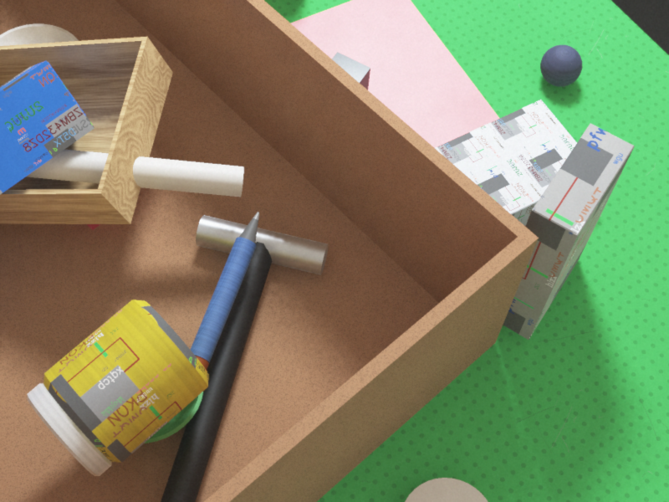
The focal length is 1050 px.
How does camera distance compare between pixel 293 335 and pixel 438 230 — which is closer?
pixel 438 230

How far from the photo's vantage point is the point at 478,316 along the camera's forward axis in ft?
2.511

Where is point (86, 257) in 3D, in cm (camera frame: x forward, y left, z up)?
(89.7, 21.2, -0.5)

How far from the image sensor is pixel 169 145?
96.0 centimetres

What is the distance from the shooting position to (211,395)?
0.812m

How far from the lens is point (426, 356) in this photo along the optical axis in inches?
28.80

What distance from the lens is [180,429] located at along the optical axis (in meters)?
0.823

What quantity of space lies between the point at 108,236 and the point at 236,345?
0.164 metres

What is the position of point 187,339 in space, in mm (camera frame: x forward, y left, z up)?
(863, 121, -73)

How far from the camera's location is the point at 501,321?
2.740 feet

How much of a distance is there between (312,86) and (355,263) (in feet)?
0.535

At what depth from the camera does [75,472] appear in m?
0.802

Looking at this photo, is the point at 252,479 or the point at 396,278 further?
the point at 396,278

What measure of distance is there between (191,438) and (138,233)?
207 mm

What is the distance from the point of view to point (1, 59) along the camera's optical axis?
91.3 cm

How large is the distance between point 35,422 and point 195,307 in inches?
6.17

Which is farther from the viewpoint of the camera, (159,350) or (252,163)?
(252,163)
